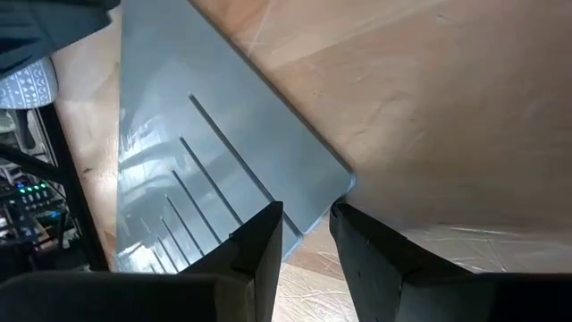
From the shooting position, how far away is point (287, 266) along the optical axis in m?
0.133

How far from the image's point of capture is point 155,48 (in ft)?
0.579

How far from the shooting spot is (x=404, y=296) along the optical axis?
0.063 m

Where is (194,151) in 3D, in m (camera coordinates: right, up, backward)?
(-0.056, 0.007, -0.174)

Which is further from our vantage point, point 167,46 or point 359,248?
point 167,46

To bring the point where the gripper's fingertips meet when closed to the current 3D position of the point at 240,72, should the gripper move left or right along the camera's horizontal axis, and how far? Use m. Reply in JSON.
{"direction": "left", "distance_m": 0.032}

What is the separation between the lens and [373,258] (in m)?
0.078

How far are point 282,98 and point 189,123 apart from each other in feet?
0.256

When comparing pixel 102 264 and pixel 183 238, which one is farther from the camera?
pixel 102 264

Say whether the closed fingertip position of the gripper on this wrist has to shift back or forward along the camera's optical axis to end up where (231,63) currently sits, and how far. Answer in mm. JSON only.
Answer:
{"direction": "forward", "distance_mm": 26}

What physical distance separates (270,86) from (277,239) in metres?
0.066

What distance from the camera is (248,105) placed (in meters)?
0.134

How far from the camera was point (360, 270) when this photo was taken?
89mm

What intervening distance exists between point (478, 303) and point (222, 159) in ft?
0.434

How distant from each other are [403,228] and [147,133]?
0.191 m

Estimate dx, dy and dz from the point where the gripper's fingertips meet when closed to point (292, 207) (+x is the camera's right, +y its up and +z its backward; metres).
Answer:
(-0.008, 0.000, -0.017)

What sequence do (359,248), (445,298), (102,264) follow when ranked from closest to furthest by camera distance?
1. (445,298)
2. (359,248)
3. (102,264)

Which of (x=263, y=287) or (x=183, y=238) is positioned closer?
(x=263, y=287)

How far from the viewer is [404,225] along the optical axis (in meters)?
0.095

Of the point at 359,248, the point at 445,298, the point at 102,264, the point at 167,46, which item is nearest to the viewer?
the point at 445,298

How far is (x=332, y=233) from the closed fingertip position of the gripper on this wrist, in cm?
1.0

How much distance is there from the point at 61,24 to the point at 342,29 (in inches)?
7.33

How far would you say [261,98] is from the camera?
12.8cm

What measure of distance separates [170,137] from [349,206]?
0.457 ft

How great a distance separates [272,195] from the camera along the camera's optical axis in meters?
0.135

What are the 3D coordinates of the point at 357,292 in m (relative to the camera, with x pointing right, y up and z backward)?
(0.023, -0.042, -0.095)

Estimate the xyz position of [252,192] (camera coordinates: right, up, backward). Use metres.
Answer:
(-0.017, -0.014, -0.143)
